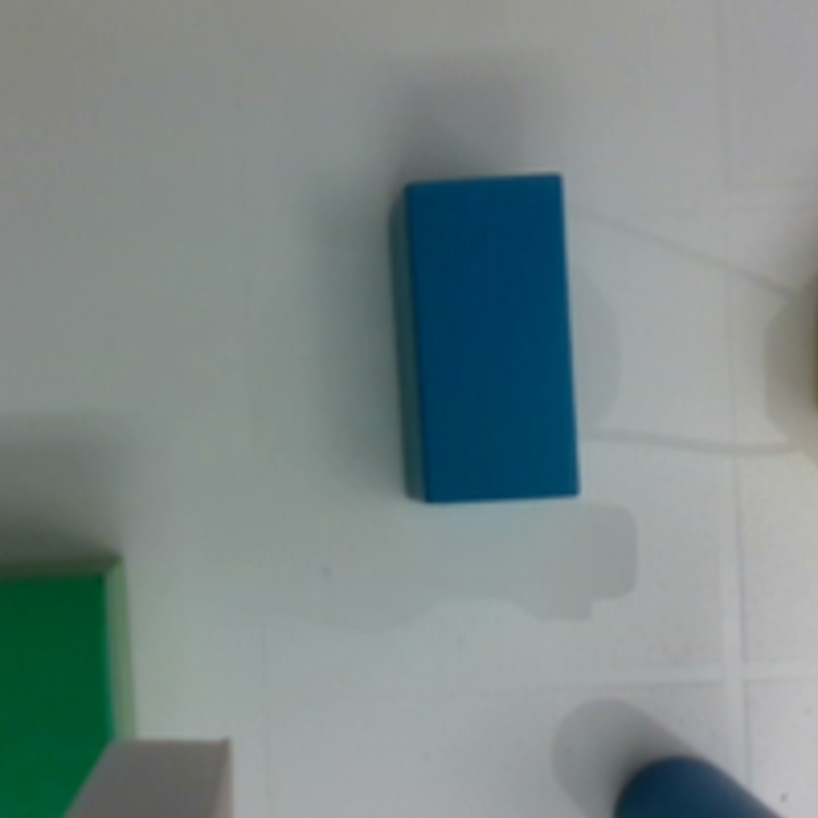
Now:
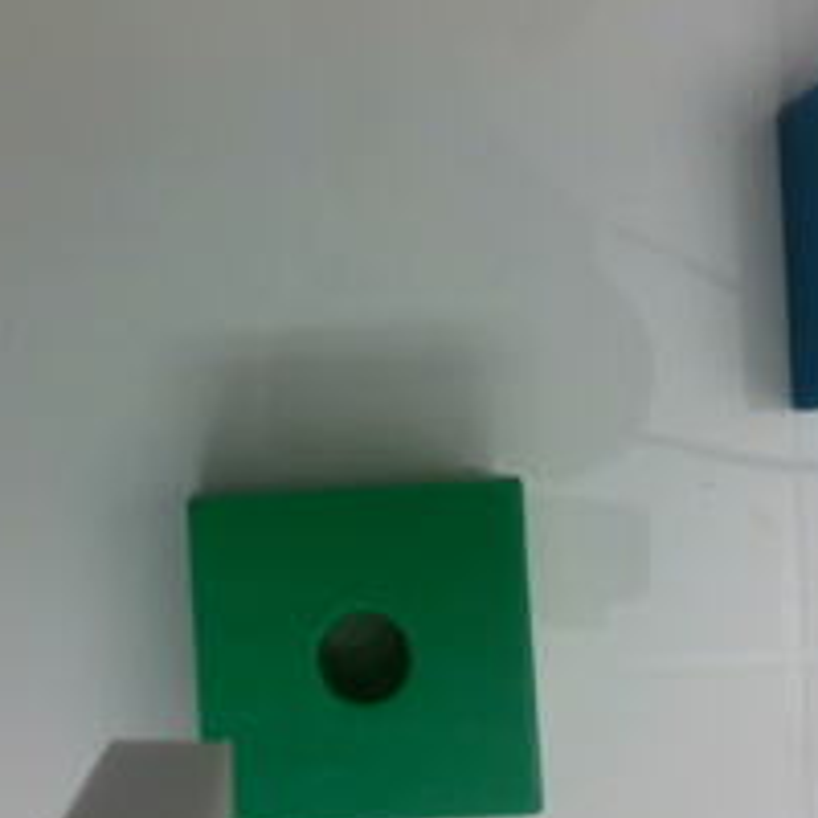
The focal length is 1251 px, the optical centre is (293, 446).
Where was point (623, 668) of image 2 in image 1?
[247, 748]
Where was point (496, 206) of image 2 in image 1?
[124, 303]
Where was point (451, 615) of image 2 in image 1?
[34, 707]
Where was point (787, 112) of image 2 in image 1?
[393, 217]
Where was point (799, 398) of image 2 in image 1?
[410, 489]
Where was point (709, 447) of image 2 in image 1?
[328, 535]
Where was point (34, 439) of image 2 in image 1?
out of view
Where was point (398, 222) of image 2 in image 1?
[30, 317]
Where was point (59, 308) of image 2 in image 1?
out of view
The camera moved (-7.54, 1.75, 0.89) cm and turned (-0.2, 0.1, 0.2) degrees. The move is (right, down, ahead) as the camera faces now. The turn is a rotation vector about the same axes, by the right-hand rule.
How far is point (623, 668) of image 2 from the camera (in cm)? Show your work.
Same point in image 1: (247, 748)
Lens distortion: small
Without the rotation = (247, 748) rotated by (0.2, -0.1, -0.2) degrees = (246, 744)
Disparity in x = 246 - 623 = -377 px
Pixels from centre = 246 - 293 = -47 px
Depth = (focal length × move right - pixels from centre × move ahead) / disparity = (1251 × (-7.54) - (-47) × 0.89) / (-377) = (-9432.54 - (-41.83)) / (-377) = -9390.71 / (-377) = 24.9 cm
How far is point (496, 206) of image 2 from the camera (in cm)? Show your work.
Same point in image 1: (124, 303)
Lens distortion: small
Without the rotation = (124, 303) rotated by (0.2, -0.1, -0.2) degrees = (121, 299)
Disparity in x = 121 - 496 = -375 px
Pixels from centre = 121 - 293 = -172 px
Depth = (focal length × move right - pixels from centre × move ahead) / disparity = (1251 × (-7.54) - (-172) × 0.89) / (-375) = (-9432.54 - (-153.08)) / (-375) = -9279.46 / (-375) = 24.7 cm
